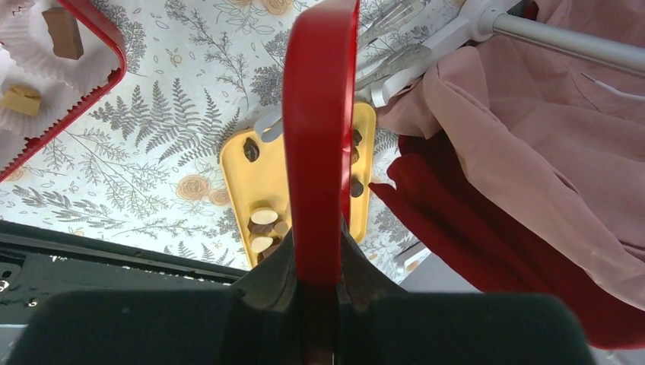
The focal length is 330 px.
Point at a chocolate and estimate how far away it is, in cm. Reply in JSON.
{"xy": [59, 18], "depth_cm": 24.7}
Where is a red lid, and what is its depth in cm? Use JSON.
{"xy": [321, 49], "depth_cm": 6.2}
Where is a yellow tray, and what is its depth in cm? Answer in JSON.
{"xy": [256, 179], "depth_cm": 44.5}
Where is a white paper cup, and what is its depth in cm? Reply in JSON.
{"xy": [84, 72], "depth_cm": 27.3}
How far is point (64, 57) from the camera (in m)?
0.262
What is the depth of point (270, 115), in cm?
39.3
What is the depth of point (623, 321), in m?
0.304
